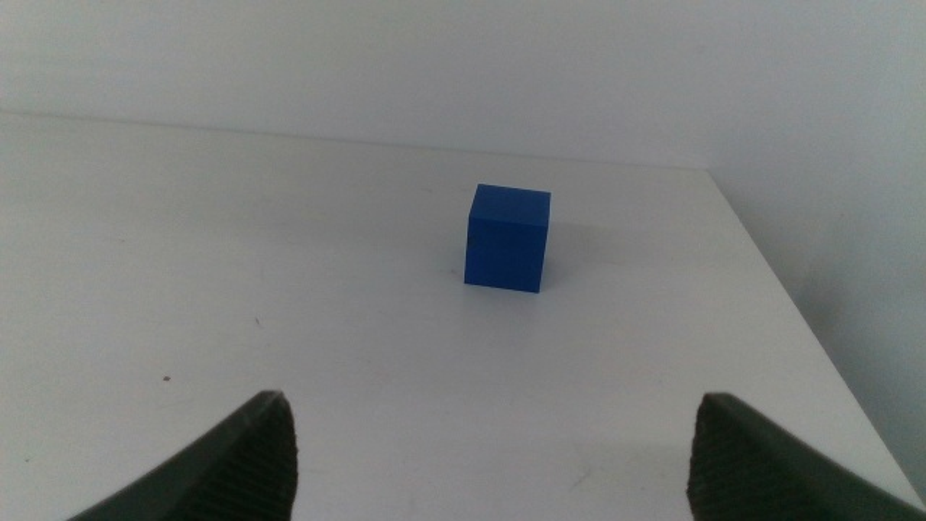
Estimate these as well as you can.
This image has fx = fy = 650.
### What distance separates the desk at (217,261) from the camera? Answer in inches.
~17.4 in

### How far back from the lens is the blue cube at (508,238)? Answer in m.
~0.421 m

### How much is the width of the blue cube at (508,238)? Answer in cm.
~5.1 cm

